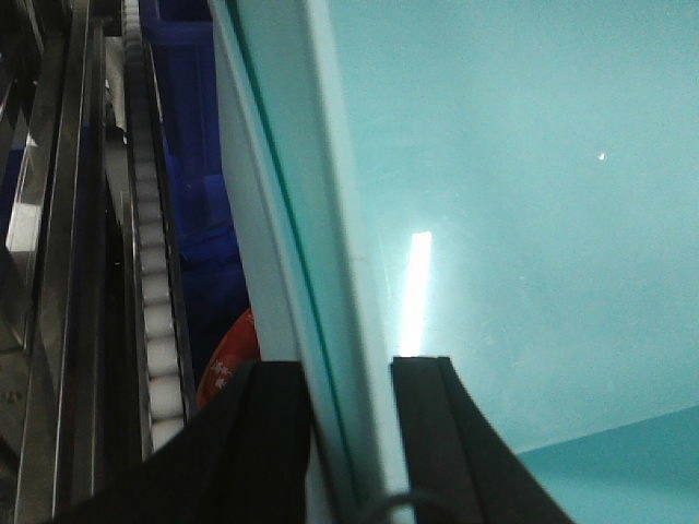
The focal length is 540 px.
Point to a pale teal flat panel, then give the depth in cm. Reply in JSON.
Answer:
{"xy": [513, 209], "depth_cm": 21.4}

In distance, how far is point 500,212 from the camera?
21.2 centimetres

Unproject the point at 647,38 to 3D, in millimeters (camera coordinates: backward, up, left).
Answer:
(-236, 86, -134)

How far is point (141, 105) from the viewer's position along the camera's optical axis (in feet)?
2.031

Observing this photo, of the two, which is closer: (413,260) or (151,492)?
(151,492)

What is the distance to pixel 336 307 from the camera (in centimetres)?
9.5

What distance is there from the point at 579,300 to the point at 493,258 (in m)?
0.043

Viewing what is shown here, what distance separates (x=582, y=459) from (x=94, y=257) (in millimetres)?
413

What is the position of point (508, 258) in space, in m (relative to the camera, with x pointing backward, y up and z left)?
(-0.214, -0.008, -0.067)

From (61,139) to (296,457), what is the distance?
0.557 m

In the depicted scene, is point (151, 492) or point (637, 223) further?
point (637, 223)

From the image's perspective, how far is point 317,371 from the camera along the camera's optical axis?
9.8 cm

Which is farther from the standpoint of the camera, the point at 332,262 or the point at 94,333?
the point at 94,333

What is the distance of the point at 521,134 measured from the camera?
0.214 m

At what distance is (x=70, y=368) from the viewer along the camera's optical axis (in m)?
0.402

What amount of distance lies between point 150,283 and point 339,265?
16.75 inches

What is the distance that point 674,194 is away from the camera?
0.238m

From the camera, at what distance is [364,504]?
0.296 feet
